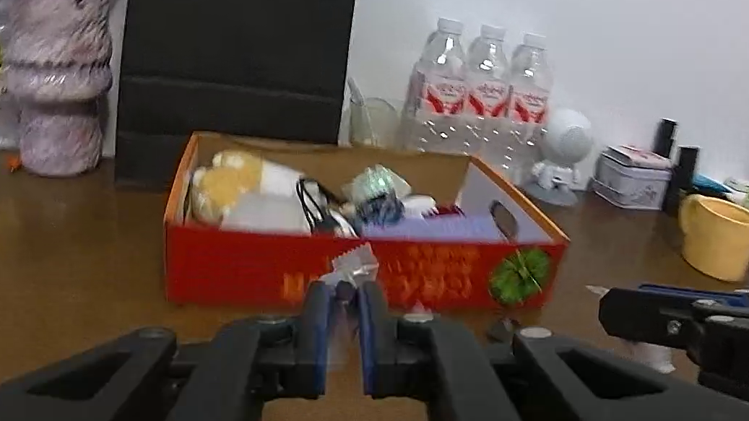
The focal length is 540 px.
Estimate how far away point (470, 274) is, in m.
0.423
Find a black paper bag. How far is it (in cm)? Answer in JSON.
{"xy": [237, 28], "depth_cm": 56.7}
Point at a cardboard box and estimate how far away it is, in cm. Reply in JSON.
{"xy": [209, 266], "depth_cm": 38.2}
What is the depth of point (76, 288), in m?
0.386
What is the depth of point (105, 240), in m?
0.467
